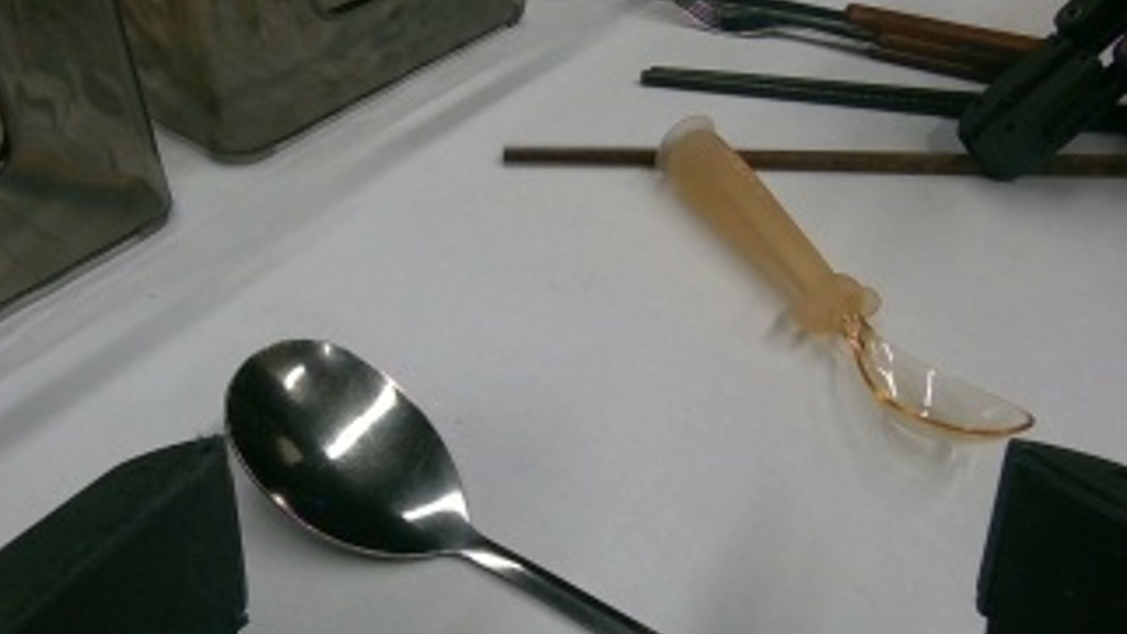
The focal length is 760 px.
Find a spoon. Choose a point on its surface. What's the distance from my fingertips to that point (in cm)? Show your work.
Where the fingertips would meet: at (607, 464), depth ≈ 11.4 cm
Spoon: at (943, 404), depth ≈ 19.1 cm
Ahead = object depth - fingertip depth = 19.1 - 11.4 = 7.7 cm
Right of the fingertips ≈ 9.1 cm
Down from the fingertips ≈ -1.0 cm
Total distance = √(ahead² + right² + down²) = √(7.7² + 9.1² + (-1.0)²) = 12.0 cm
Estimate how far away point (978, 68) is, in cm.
31.0
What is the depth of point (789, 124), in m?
0.273
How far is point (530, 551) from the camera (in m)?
0.149
